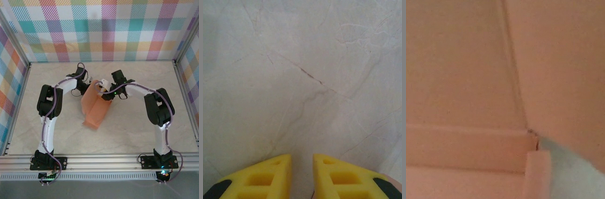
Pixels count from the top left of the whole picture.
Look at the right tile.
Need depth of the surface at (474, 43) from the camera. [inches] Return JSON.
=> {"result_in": 3.5}
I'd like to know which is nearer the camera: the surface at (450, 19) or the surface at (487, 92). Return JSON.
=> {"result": "surface at (450, 19)"}
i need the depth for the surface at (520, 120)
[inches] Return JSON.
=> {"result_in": 4.5}
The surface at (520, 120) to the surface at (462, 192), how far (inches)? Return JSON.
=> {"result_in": 2.1}
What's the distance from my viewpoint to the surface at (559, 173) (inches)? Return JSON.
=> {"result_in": 5.9}
